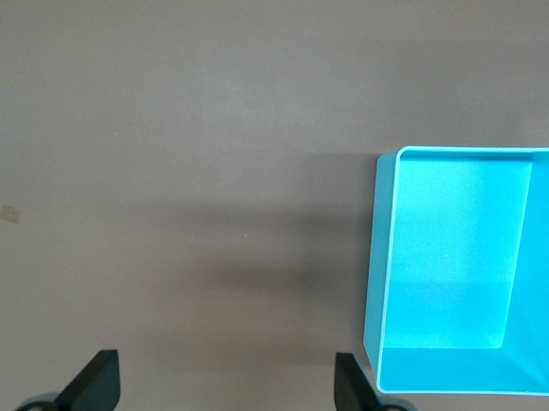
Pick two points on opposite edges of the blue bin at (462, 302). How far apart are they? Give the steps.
True size ≈ 33.0 cm
Edges: (459, 392), (462, 148)
Size in the image = sqrt((462 - 459)^2 + (392 - 148)^2) = 244 px
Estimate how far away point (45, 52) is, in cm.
50.2
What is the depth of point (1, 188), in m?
0.539
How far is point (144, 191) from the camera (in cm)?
53.7
